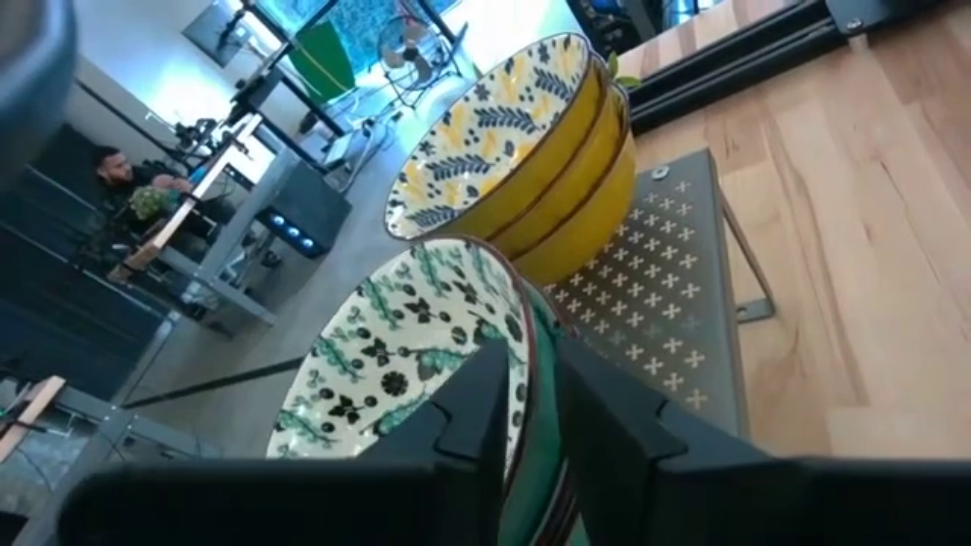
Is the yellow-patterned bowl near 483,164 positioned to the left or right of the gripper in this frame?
Left.
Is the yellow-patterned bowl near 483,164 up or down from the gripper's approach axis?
Up.
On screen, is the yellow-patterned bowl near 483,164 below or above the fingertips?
Above.
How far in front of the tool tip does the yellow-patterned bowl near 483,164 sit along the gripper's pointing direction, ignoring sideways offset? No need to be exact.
18 centimetres.
